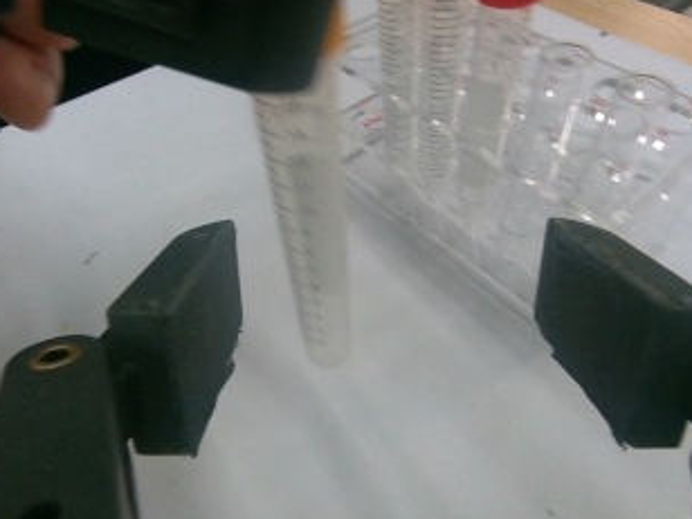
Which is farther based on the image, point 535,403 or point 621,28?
point 621,28

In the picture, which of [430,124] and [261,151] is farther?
[261,151]

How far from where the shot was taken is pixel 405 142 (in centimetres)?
22.4

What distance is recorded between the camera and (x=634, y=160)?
0.537ft

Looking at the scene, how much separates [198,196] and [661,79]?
296mm

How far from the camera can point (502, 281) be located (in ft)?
0.714

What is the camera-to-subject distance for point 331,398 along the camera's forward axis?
7.65 inches

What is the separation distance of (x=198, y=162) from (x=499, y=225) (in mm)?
182

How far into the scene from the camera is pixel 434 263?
0.762 ft

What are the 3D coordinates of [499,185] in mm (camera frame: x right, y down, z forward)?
(57, -28, 180)

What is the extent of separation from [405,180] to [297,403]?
117 mm

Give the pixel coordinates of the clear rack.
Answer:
(598, 133)

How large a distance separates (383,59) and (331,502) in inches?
6.78

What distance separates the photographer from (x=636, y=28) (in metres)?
0.382

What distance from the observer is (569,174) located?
16.5 cm

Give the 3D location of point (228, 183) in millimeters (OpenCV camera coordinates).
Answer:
(-67, -43, 278)

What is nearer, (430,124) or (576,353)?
(576,353)

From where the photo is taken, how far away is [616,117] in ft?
0.587

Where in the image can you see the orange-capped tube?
[308, 230]
